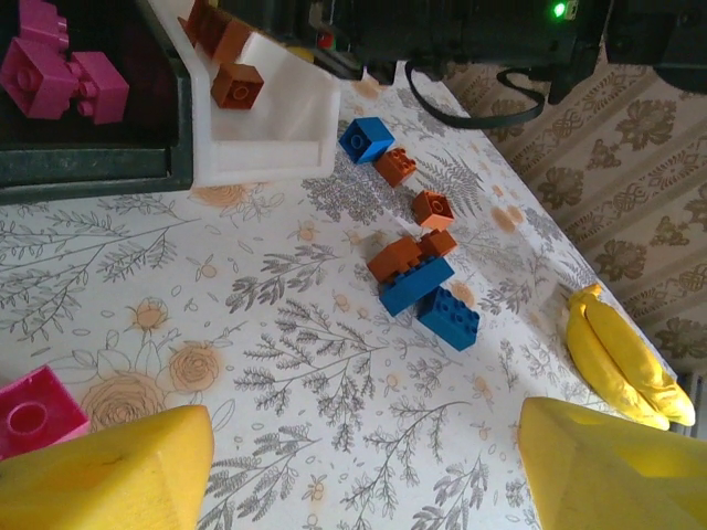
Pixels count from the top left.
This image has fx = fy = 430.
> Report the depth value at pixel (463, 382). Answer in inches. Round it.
14 in or so.
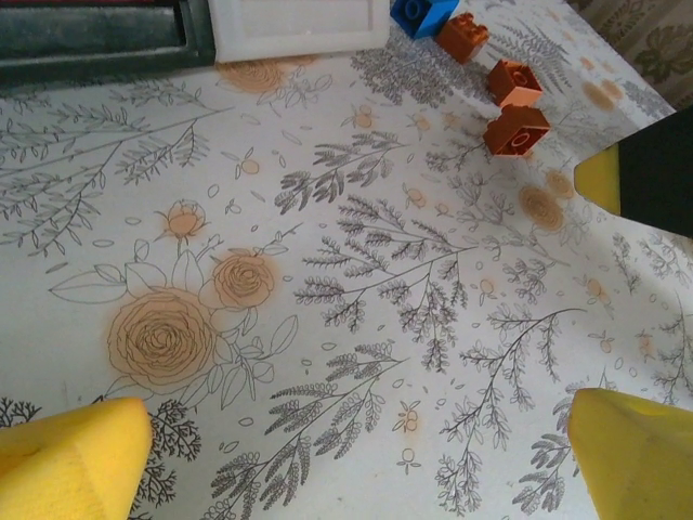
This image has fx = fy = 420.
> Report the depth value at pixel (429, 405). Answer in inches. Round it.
8 in or so.
